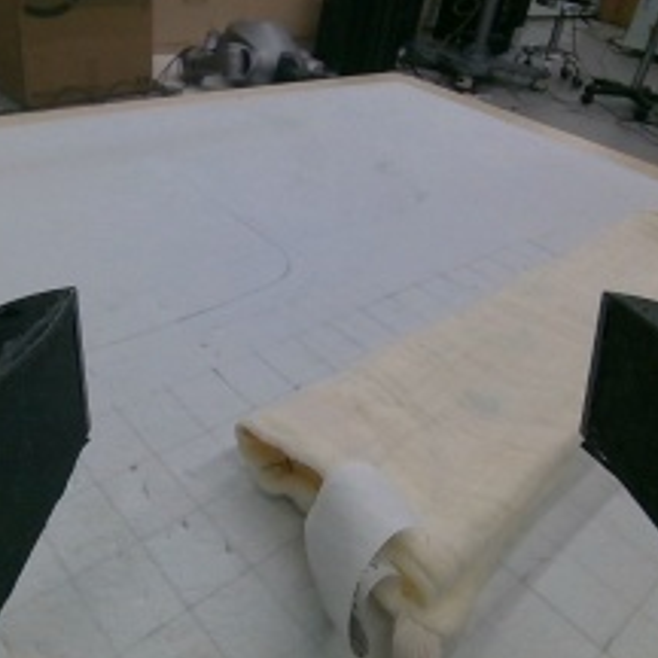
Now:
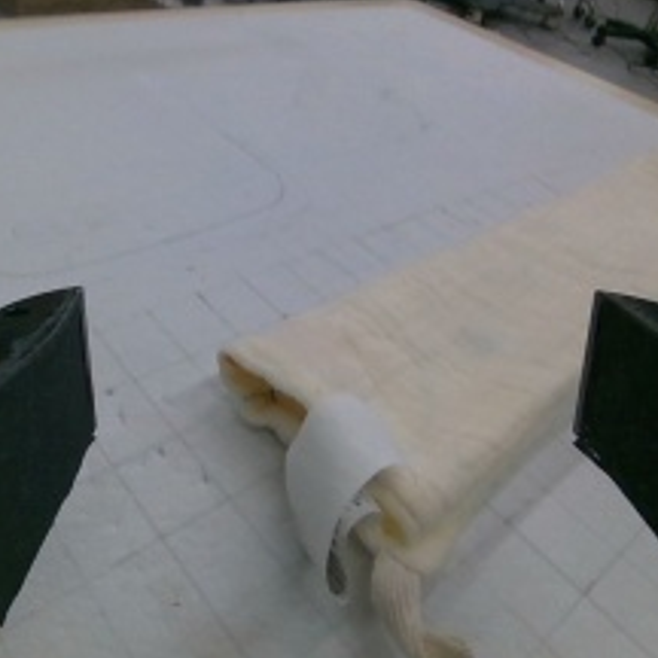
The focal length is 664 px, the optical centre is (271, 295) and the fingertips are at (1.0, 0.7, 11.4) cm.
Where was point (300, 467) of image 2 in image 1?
[318, 534]
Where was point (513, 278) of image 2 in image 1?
[513, 340]
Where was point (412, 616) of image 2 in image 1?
out of view
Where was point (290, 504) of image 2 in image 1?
[311, 570]
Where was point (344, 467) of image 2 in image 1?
[360, 532]
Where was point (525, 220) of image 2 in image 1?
[523, 283]
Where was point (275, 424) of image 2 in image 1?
[293, 493]
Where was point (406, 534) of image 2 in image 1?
[424, 596]
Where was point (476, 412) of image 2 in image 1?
[485, 473]
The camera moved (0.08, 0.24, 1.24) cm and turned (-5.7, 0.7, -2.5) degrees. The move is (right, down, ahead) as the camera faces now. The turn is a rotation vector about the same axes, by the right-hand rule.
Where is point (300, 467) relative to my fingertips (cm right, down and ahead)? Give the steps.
In image 1: (318, 534)
Lens distortion: small
Corrected for the turn = (318, 534) rotated by (5.7, -0.7, 2.5) degrees = (300, 463)
Disparity in y = 463 - 467 = -4 px, too small to triangulate
Estimated depth: about 15.5 cm
Right of the camera = (x - centre x) * depth / focal length = (300 - 271) * 15.5 / 664 = 0.7 cm
Down from the camera = (y - centre y) * depth / focal length = (467 - 295) * 15.5 / 664 = 4.0 cm
Offset = (right, down, depth) - fingertips = (0.7, 4.0, 15.5) - (1.0, 0.7, 11.4) = (-0.3, 3.3, 4.1) cm
Between the fingers? no
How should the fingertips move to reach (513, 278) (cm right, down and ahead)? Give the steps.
In image 1: (513, 340)
Lens distortion: small
Corrected for the turn = (513, 340) rotated by (5.7, -0.7, 2.5) degrees = (503, 284)
Disparity in x = 503 - 513 = -10 px
Pixels from centre = 503 - 271 = 232 px
Depth = (focal length * move right - pixels from centre * move ahead) / disparity = (664 * 0.08 - 232 * 1.24) / (-10) = (53.12 - 287.68) / (-10) = -234.56 / (-10) = 23.5 cm
Right of the camera = (x - centre x) * depth / focal length = (513 - 271) * 23.5 / 664 = 8.6 cm
Down from the camera = (y - centre y) * depth / focal length = (278 - 295) * 23.5 / 664 = -0.6 cm
Offset = (right, down, depth) - fingertips = (8.6, -0.6, 23.5) - (1.0, 0.7, 11.4) = (7.6, -1.3, 12.1) cm
Between the fingers? no
